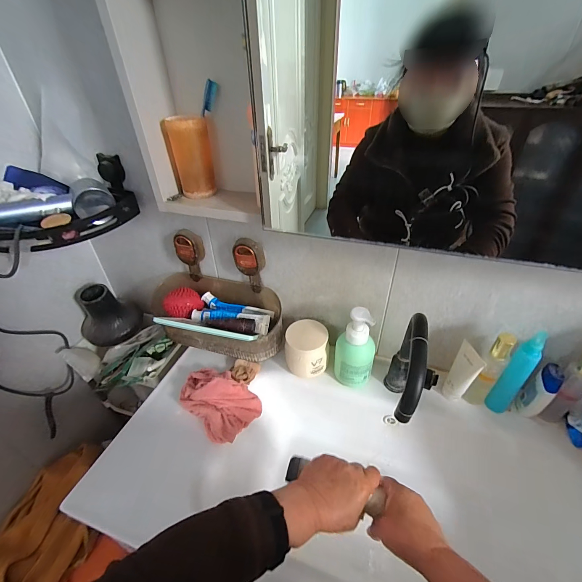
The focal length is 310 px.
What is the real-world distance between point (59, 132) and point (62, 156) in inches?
2.28

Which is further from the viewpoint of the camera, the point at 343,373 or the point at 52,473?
the point at 52,473

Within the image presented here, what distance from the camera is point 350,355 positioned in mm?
623

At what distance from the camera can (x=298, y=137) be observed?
6.220 feet

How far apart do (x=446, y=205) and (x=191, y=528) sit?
79.0cm

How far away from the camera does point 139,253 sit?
0.811 metres

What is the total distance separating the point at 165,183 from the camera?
535 millimetres

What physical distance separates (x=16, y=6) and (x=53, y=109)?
0.150m

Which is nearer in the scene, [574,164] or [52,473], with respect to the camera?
[52,473]

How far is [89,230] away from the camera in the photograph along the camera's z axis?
60.6 centimetres

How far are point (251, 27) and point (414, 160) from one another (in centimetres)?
86.4

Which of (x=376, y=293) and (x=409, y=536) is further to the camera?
(x=376, y=293)

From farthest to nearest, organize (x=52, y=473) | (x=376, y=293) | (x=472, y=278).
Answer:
(x=52, y=473) > (x=376, y=293) > (x=472, y=278)

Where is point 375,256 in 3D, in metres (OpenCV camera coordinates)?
(0.159, -0.065, 0.576)

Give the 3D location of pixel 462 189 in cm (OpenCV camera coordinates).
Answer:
(40.1, -23.7, 71.6)

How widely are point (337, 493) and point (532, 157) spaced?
1.836 metres

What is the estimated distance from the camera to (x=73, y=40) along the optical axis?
526 millimetres

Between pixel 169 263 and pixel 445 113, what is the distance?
2.417 feet

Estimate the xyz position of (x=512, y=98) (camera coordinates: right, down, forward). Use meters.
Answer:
(1.115, -0.969, 1.539)

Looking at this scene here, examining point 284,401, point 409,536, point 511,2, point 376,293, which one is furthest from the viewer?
point 511,2

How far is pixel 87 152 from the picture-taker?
0.619m

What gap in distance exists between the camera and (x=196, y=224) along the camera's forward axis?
672 millimetres

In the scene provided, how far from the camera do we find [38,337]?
2.437 ft
